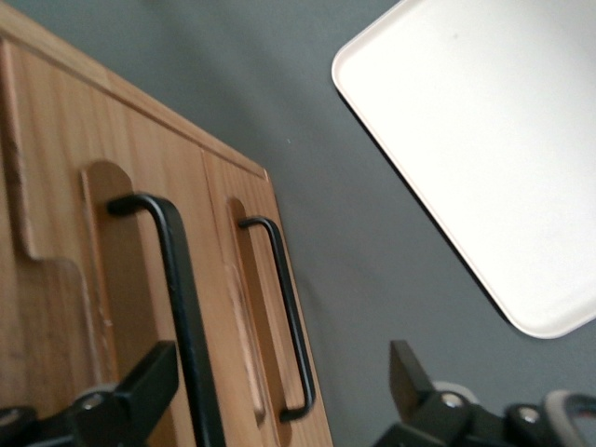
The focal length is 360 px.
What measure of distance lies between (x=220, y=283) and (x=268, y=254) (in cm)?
11.2

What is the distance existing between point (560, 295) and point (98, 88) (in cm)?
42.5

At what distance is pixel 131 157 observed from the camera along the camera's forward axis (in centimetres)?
19.7

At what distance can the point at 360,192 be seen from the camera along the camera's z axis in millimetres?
415

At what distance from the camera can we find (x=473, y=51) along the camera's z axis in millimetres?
387

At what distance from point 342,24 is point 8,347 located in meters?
0.45

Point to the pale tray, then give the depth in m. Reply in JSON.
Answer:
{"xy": [484, 158], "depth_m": 0.379}

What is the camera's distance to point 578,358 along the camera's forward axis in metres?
0.35

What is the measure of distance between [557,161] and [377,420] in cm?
33.4

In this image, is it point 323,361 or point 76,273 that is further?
point 323,361

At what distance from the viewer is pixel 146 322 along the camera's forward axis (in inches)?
6.61

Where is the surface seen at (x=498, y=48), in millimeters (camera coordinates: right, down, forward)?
(210, -188, 381)

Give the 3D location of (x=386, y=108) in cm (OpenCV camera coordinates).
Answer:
(9.5, -13.2, 40.9)

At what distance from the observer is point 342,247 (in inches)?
16.45

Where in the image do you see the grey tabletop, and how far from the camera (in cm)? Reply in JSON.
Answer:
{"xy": [307, 103], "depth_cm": 43.8}

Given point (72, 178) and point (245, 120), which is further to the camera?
point (245, 120)

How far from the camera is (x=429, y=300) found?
15.30 inches

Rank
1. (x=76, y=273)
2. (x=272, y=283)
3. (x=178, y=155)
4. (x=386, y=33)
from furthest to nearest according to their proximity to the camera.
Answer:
1. (x=386, y=33)
2. (x=272, y=283)
3. (x=178, y=155)
4. (x=76, y=273)

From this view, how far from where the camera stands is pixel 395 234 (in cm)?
40.2
